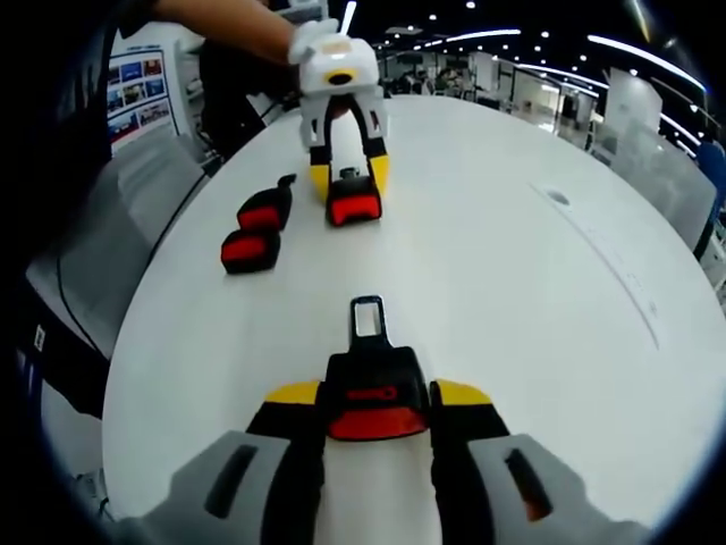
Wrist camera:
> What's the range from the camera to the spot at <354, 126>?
Around 55.9 cm
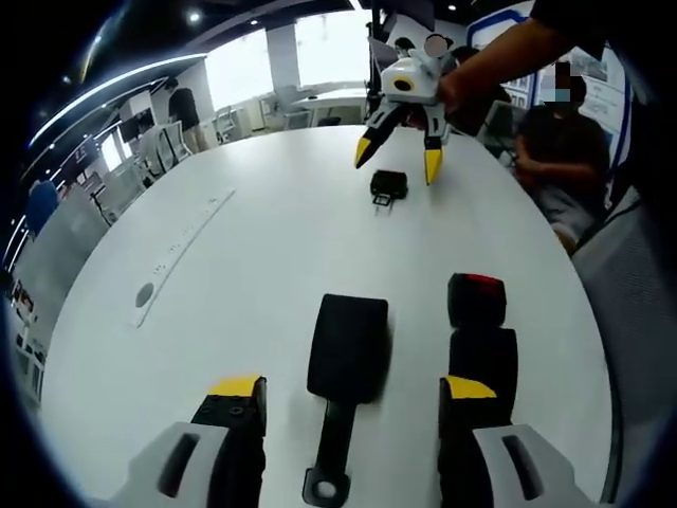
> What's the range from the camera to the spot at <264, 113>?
Around 299.3 cm
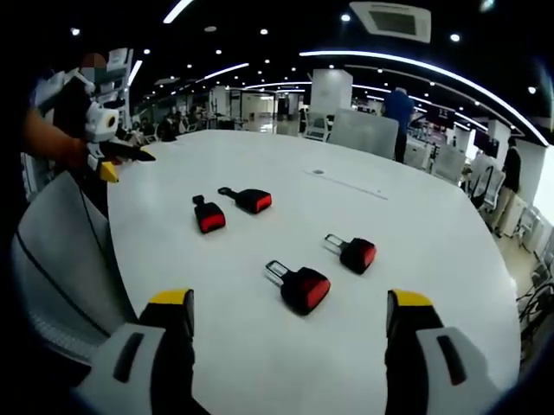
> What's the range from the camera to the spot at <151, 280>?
Around 20.3 cm
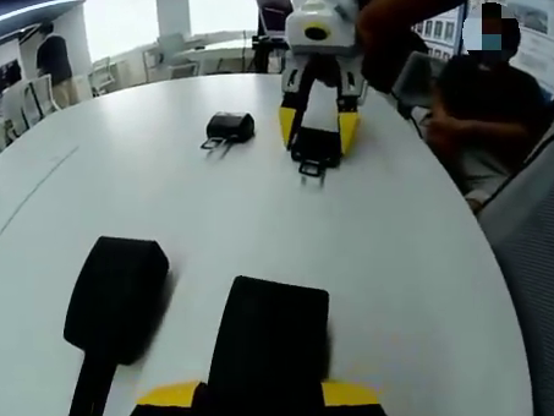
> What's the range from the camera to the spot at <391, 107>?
Around 49.5 cm
